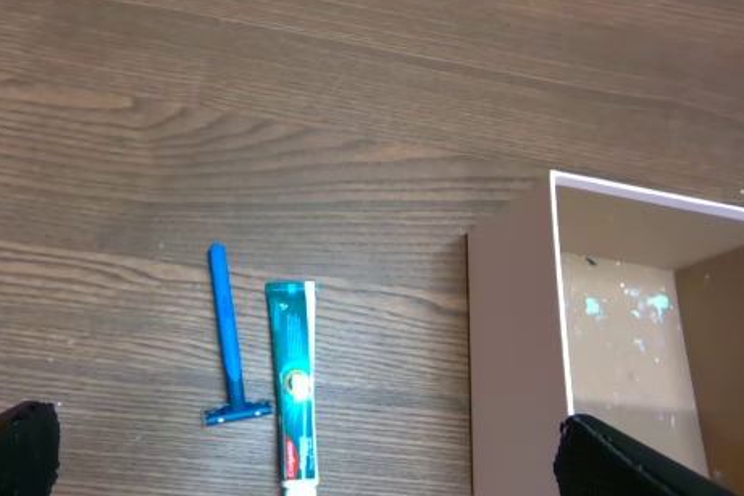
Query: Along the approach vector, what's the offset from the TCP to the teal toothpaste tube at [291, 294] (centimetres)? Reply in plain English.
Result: 22.6 cm in the pointing direction.
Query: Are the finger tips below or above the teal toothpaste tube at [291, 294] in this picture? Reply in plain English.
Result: The finger tips appear below the teal toothpaste tube at [291, 294] in the picture.
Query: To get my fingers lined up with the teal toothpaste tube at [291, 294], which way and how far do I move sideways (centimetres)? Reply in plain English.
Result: About 0.9 cm left.
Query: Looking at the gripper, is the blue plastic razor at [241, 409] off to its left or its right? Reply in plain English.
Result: Confirmed: left.
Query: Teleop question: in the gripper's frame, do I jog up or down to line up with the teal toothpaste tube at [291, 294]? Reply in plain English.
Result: The gripper should go down.
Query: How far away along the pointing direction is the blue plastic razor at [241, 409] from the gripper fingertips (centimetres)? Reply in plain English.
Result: Roughly 16.9 cm ahead of the tips.
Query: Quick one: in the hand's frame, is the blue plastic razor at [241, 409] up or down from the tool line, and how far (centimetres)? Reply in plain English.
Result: The gripper should go 15.4 cm down.
